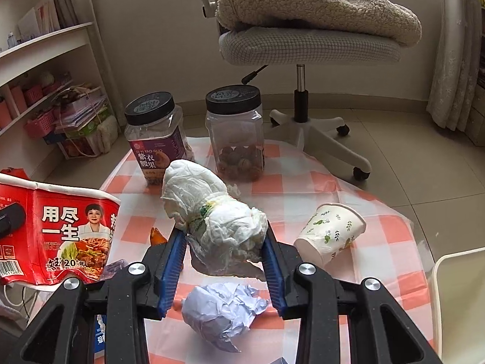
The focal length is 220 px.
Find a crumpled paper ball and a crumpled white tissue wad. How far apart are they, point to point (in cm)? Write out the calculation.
Crumpled paper ball: at (223, 312), depth ≈ 18.4 cm
Crumpled white tissue wad: at (215, 218), depth ≈ 9.7 cm
Offset across the image ≈ 11.3 cm
Depth offset = 18.4 - 9.7 = 8.7 cm
Straight-line distance = sqrt(offset across the image^2 + depth offset^2) = sqrt(11.3^2 + 8.7^2) = 14.3 cm
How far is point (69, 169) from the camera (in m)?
1.114
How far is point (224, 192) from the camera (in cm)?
11.3
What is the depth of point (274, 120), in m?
1.038
